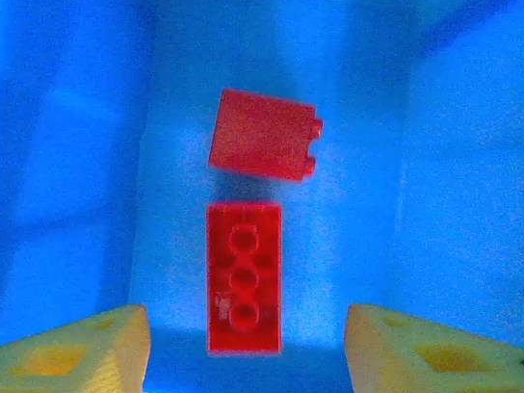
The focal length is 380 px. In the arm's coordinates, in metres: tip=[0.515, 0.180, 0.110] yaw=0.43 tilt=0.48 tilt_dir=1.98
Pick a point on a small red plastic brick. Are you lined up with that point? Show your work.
Small red plastic brick: at (243, 228)
Going straight down, the gripper lands at: (244, 268)
Offset right in the image ≈ -0.001 m
Offset up in the image ≈ 0.017 m
Image right, in the arm's axes = (cos(yaw), sin(yaw)) = (cos(0.43), sin(0.43)) = (0.909, 0.417)
Image up, in the arm's axes = (-sin(yaw), cos(yaw)) = (-0.417, 0.909)
Move = offset right × image right + offset up × image up = -0.001 × (0.909, 0.417) + 0.017 × (-0.417, 0.909) = (-0.008, 0.015) m
Target = tip + move = (0.515, 0.180) + (-0.008, 0.015) = (0.507, 0.195) m
Distance to move = √((-0.008)² + 0.015²) = 0.017 m
Lined up (within 0.02 m)? 0.017 < 0.02, so yes
